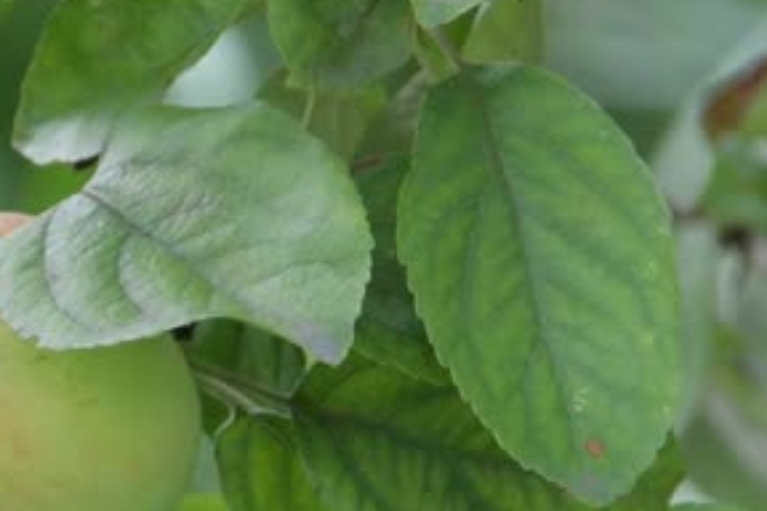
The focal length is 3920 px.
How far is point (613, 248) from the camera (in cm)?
59.3
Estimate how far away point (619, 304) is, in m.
0.59
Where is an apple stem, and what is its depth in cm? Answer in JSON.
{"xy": [238, 389], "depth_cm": 65.0}
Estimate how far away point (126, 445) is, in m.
0.62
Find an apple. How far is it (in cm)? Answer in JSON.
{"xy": [14, 419], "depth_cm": 61.9}
